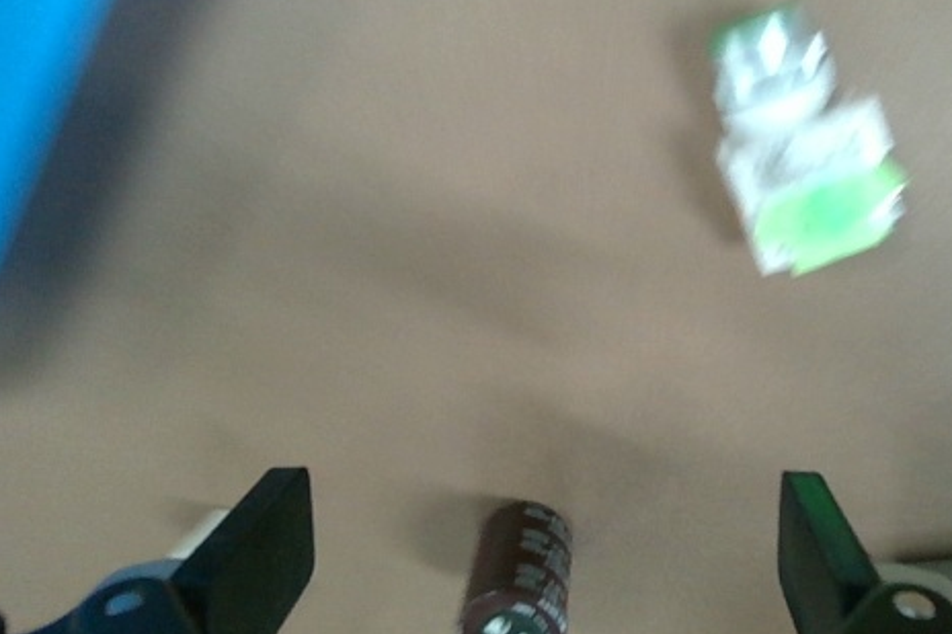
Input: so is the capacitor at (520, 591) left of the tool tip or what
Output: yes
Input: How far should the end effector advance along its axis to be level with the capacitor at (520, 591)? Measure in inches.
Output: 1.8
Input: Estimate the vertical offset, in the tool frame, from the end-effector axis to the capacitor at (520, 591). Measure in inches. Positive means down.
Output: 1.7
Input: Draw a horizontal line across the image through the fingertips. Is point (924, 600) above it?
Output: no
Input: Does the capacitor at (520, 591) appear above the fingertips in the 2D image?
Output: no
